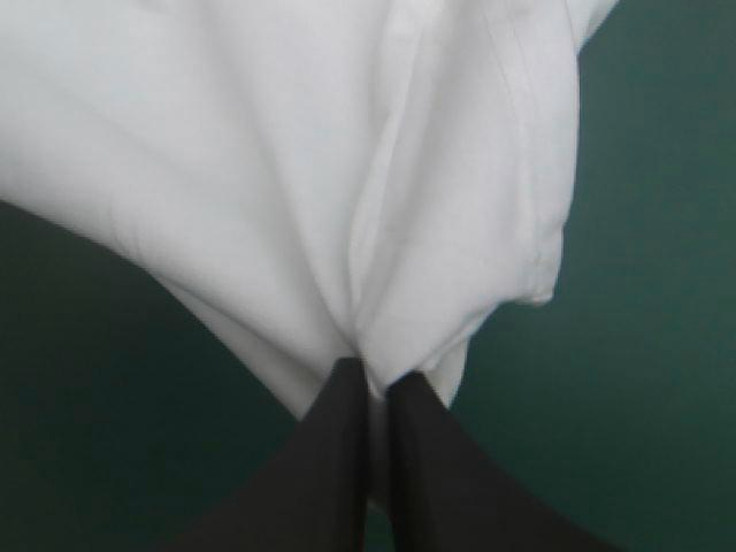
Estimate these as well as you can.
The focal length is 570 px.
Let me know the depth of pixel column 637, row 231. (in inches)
The camera is separated from pixel column 637, row 231 by 9.5 inches.

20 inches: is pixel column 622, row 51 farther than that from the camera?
no

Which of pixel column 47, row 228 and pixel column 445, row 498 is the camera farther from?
In terms of distance to the camera, between pixel column 47, row 228 and pixel column 445, row 498 the larger belongs to pixel column 47, row 228.

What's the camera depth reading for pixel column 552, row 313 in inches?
The distance between the camera and pixel column 552, row 313 comes out to 9.8 inches.

